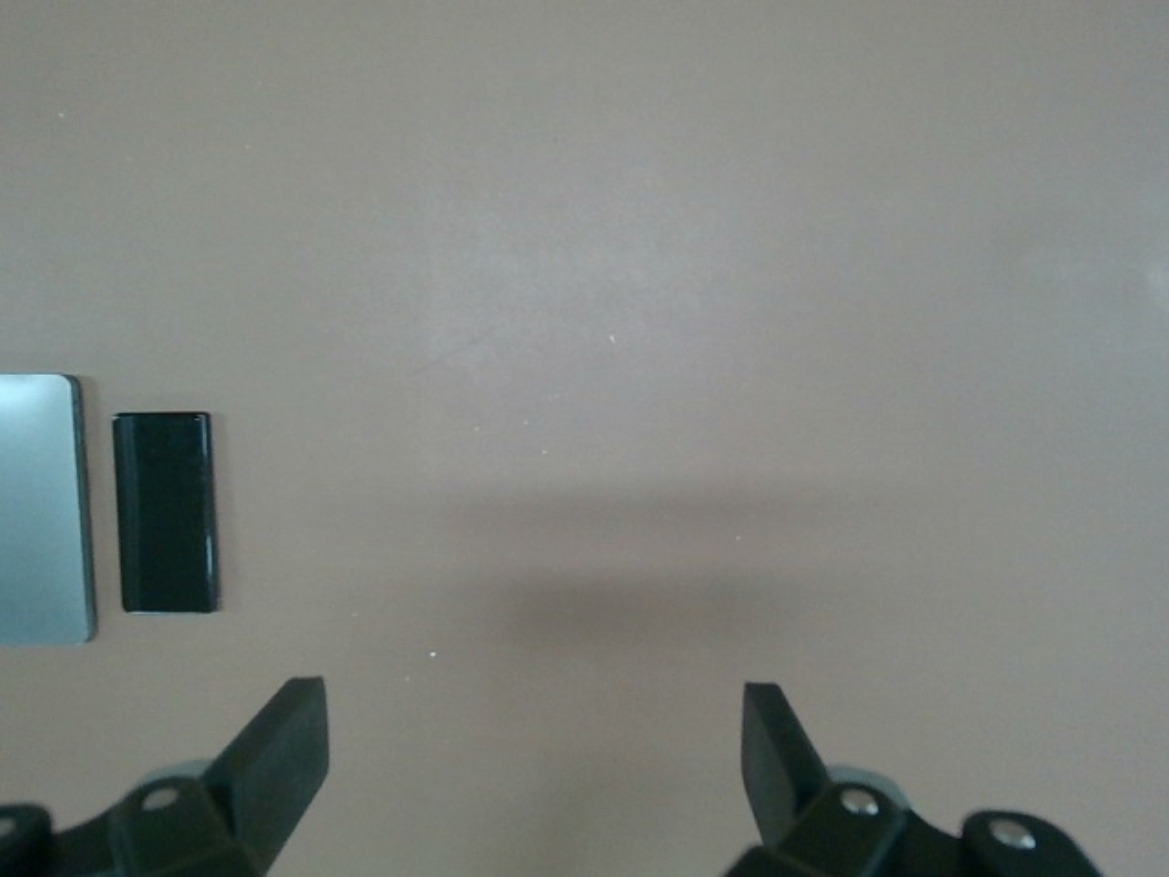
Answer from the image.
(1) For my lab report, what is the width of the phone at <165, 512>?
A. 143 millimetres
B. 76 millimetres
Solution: B
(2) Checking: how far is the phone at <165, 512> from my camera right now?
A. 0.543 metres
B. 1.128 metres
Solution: A
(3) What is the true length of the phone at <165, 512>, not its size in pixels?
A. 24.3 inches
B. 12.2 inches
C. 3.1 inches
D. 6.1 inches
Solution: D
